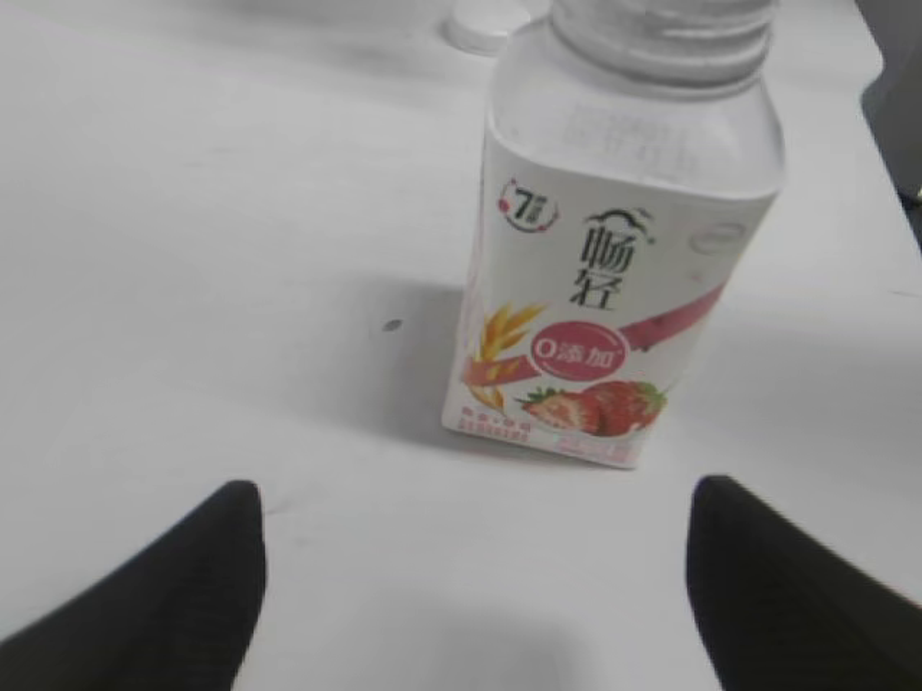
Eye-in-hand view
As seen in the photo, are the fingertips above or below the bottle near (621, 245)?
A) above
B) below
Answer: B
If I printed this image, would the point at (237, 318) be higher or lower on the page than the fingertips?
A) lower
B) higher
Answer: B
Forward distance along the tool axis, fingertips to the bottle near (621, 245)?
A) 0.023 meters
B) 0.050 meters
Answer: A
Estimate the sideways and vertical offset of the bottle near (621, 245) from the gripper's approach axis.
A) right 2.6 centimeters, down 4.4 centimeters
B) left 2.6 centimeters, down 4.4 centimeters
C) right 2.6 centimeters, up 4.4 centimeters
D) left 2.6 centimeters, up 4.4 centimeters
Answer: C
